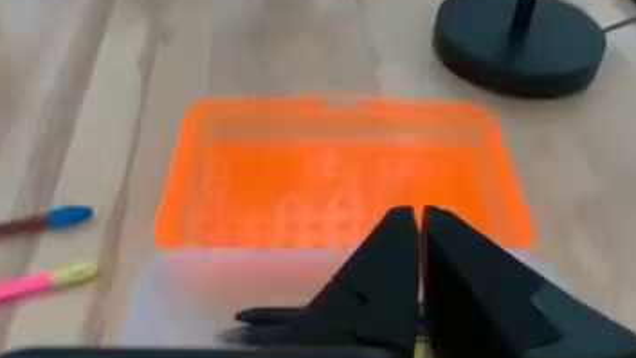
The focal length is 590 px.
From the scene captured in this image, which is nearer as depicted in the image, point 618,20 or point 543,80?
point 543,80

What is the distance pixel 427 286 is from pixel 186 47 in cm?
45.0

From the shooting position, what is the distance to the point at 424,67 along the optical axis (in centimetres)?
49.0

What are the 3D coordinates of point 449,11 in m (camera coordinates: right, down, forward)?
(0.119, -0.151, 0.509)

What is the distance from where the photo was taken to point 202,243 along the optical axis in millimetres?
357

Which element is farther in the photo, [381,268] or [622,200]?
[622,200]

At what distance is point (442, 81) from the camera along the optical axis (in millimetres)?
478

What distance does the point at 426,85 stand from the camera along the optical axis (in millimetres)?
474

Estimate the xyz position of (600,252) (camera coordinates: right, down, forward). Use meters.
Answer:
(0.177, 0.046, 0.357)

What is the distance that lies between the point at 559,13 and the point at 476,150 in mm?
199

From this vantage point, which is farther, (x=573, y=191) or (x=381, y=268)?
(x=573, y=191)

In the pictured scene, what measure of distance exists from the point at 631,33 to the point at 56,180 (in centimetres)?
50.9

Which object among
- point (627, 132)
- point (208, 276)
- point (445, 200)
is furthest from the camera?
point (627, 132)

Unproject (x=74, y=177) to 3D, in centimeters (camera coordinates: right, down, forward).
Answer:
(-16.0, -0.2, 39.9)

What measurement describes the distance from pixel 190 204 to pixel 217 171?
0.100ft

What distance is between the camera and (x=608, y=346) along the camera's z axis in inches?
2.26

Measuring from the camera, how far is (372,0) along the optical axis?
564 mm

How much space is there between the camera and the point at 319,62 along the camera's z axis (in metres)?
0.494

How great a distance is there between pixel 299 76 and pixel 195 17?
13.1 centimetres

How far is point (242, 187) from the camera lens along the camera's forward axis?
0.387 m

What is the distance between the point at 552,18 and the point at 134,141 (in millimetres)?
370

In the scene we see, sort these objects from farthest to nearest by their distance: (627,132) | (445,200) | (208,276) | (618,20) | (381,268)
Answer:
(618,20) → (627,132) → (445,200) → (208,276) → (381,268)

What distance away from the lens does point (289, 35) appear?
1.712ft
